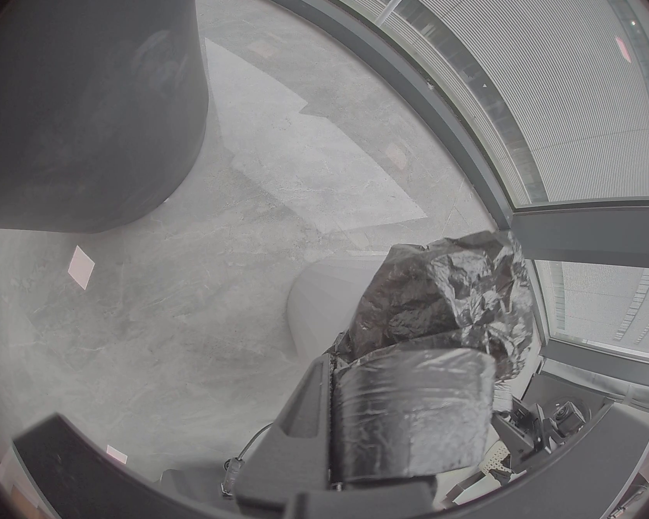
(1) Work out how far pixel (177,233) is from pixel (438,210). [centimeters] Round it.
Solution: 52 centimeters
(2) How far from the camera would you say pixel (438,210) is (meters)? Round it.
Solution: 0.43 meters
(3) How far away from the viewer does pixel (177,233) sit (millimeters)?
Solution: 266 millimeters
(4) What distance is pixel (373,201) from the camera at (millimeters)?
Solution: 367 millimeters
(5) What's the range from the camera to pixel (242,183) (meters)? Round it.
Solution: 0.29 meters
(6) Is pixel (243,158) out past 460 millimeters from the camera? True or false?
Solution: false
